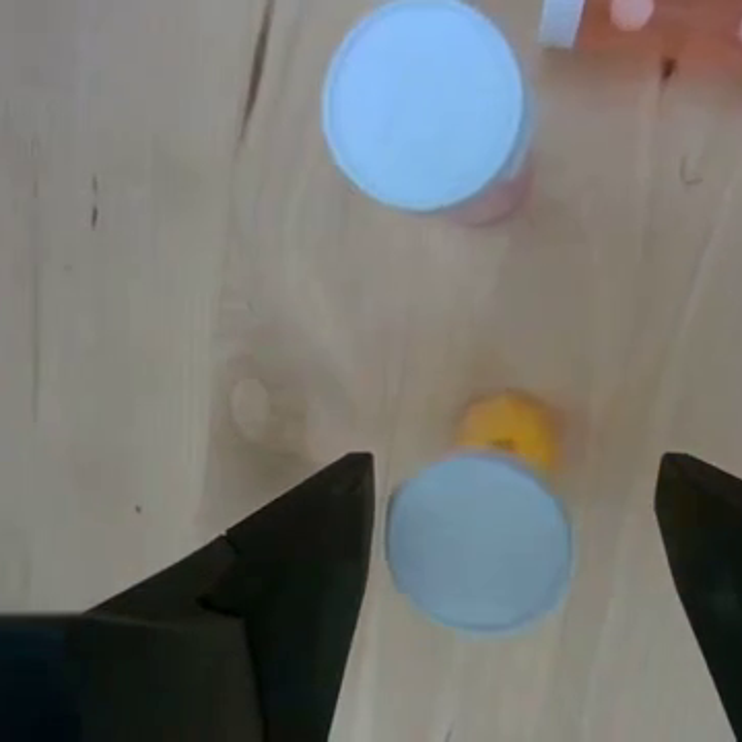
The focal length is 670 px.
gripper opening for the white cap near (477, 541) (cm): 3
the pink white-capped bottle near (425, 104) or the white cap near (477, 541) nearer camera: pink white-capped bottle
